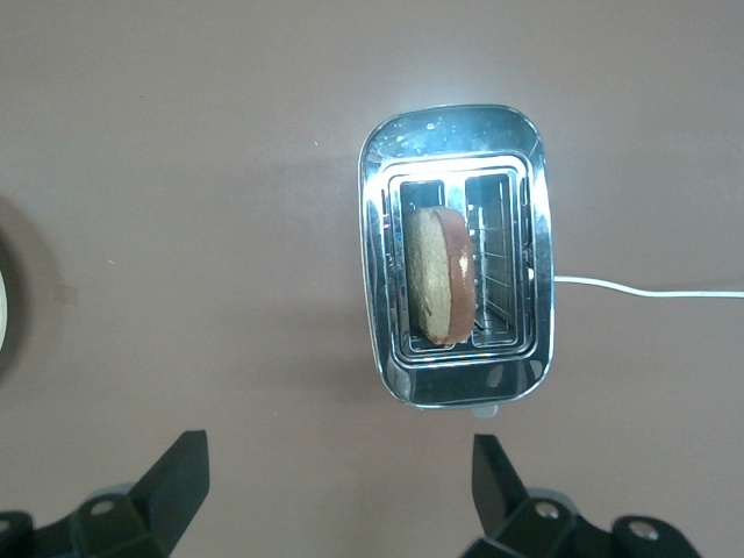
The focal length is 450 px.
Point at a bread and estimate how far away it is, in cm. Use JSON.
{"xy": [440, 272], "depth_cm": 32.9}
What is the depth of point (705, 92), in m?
0.52
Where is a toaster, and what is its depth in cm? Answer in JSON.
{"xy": [453, 127], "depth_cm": 35.3}
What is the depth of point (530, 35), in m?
0.52
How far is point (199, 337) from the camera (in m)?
0.57
